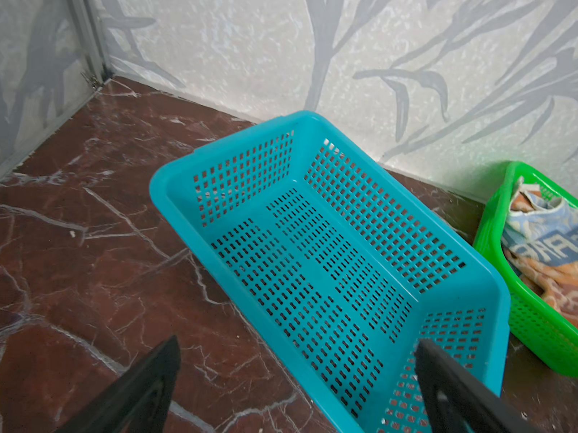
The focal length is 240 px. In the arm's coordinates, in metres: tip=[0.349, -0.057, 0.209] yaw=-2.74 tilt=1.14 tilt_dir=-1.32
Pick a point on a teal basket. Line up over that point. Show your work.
Teal basket: pixel (344, 269)
Spot straight below the gripper: (230, 393)
Offset right in the image ≈ 0.143 m
Offset up in the image ≈ 0.145 m
Image right, in the arm's axes = (cos(yaw), sin(yaw)) = (cos(-2.74), sin(-2.74)) = (-0.920, -0.391)
Image up, in the arm's axes = (-sin(yaw), cos(yaw)) = (0.391, -0.920)
Move = offset right × image right + offset up × image up = 0.143 × (-0.920, -0.391) + 0.145 × (0.391, -0.920) = (-0.075, -0.189) m
Target = tip + move = (0.349, -0.057) + (-0.075, -0.189) = (0.274, -0.246) m
Distance to move = √((-0.075)² + (-0.189)²) = 0.203 m
Lined up already (within 0.02 m)? 0.203 ≥ 0.02, so no
